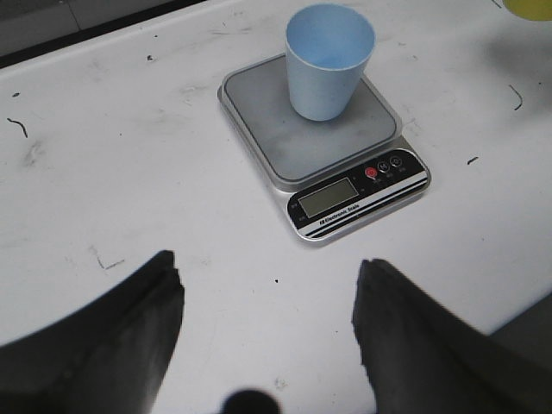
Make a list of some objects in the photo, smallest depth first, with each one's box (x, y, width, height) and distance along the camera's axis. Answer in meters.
- light blue cup: [285, 3, 90, 118], 0.394 m
- electronic kitchen scale: [218, 55, 212, 187], 0.399 m

